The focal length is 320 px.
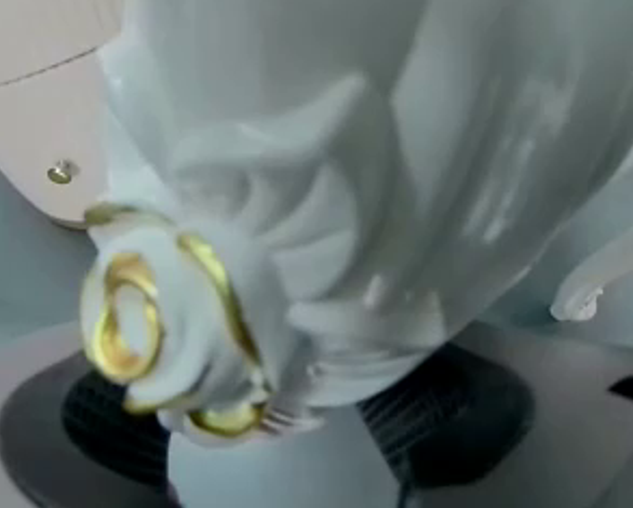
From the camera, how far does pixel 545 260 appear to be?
407 mm

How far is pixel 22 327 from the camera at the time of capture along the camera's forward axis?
34.7 centimetres

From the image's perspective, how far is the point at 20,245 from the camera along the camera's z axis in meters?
0.387

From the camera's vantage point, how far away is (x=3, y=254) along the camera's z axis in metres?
0.380

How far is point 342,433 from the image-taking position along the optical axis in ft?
1.092

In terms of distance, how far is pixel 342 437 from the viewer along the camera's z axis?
1.086ft
